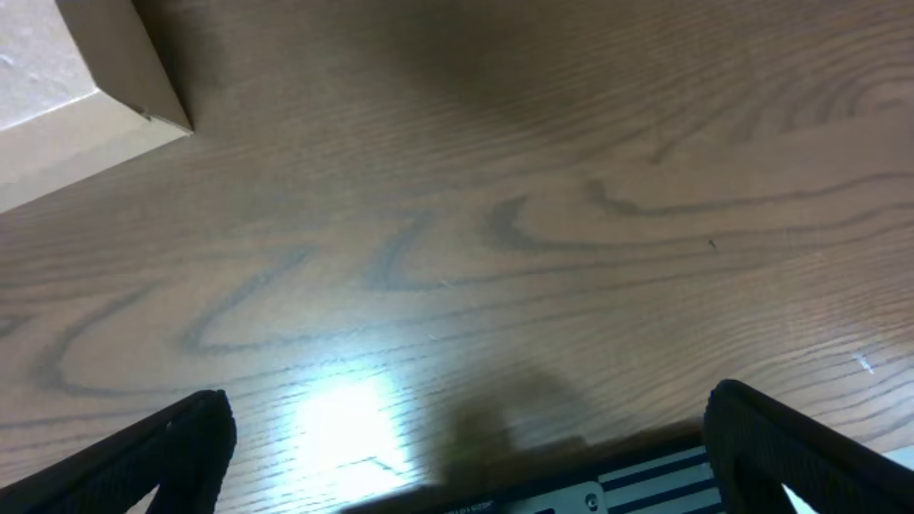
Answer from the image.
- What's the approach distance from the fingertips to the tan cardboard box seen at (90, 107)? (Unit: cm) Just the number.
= 16.1
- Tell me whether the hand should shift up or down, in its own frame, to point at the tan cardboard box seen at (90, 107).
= up
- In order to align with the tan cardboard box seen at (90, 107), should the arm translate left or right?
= left
